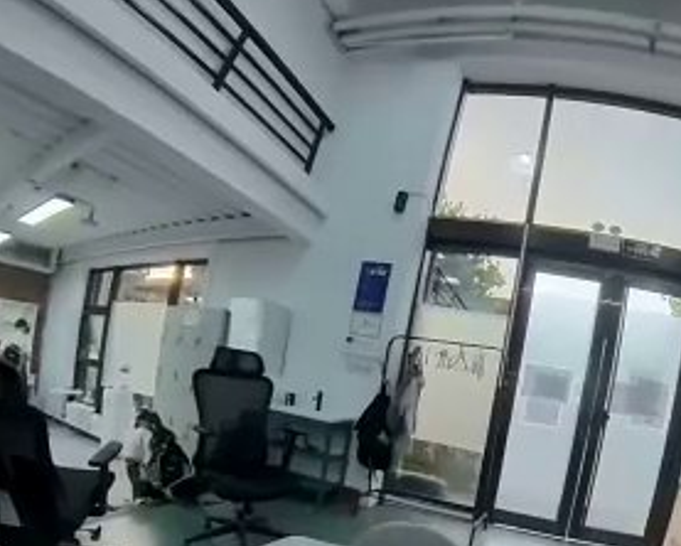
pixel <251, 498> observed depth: 1.67 m
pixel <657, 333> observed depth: 2.19 m
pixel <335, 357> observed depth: 3.12 m
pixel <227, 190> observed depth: 2.90 m
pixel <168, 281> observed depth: 4.63 m
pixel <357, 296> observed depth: 3.21 m
